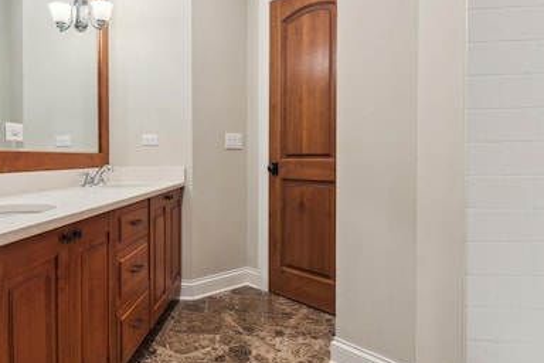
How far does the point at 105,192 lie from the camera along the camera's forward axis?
180cm

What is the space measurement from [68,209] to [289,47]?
6.48ft

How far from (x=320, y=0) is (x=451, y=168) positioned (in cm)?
165

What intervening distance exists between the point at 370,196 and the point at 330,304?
1.03 m

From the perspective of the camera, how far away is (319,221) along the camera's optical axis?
2555 mm

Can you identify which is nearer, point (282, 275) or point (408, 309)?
point (408, 309)

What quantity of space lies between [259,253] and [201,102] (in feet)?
3.96

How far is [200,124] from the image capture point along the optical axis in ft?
8.61

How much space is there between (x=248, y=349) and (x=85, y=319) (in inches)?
39.2

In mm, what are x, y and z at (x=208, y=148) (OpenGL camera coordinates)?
(-474, 249, -2692)

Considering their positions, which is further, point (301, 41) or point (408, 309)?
point (301, 41)

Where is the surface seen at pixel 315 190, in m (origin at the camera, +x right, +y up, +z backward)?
(0.27, -0.05, -2.57)

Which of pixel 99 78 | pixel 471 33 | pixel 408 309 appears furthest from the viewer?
pixel 99 78

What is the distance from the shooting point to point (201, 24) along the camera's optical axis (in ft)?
8.49

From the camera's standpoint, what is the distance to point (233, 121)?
9.29 ft

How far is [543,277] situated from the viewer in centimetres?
118

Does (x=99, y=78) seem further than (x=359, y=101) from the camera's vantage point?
Yes

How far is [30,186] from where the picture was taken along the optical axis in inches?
67.7

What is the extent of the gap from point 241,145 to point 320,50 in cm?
91

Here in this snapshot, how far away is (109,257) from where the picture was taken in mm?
1430

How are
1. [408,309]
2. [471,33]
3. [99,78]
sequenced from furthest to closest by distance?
[99,78] → [408,309] → [471,33]

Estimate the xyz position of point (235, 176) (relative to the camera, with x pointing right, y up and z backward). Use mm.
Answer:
(-295, 45, -2875)

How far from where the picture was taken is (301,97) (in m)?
2.61
